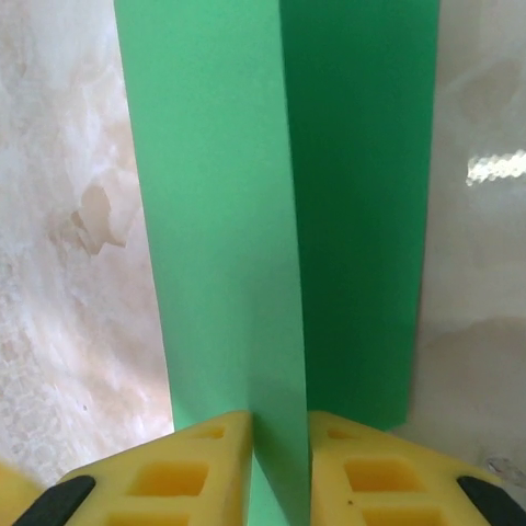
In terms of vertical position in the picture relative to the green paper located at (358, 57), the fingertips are further down.
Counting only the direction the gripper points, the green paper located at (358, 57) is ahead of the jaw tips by 0.7 cm.
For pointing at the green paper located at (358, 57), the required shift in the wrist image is up.
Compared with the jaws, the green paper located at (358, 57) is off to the right.
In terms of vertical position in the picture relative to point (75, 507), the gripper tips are further up.
